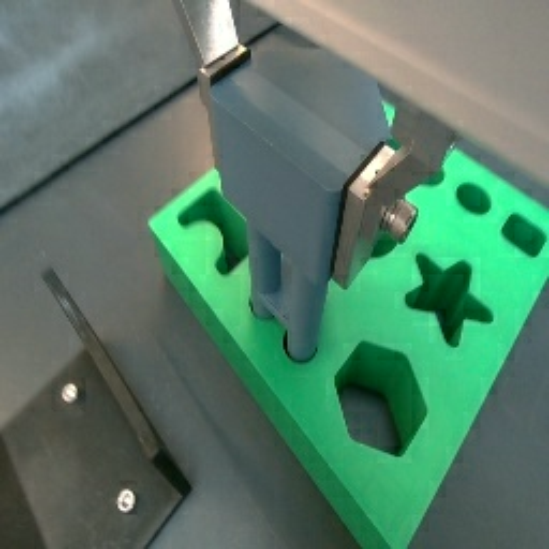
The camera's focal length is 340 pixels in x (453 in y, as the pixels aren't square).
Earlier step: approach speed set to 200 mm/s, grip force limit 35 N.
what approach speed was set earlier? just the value 200 mm/s
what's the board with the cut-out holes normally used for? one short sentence It's used for fitting matching shaped pieces into its holes.
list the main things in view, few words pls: Green shape board, blue-grey pronged piece, metal gripper jaws, black bracket with two screws
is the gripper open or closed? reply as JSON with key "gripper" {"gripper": "closed"}
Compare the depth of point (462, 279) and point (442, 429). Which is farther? point (462, 279)
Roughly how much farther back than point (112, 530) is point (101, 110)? about 17.4 cm
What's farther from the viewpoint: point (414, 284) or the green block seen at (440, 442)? point (414, 284)
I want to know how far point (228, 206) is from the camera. about 26.4 cm
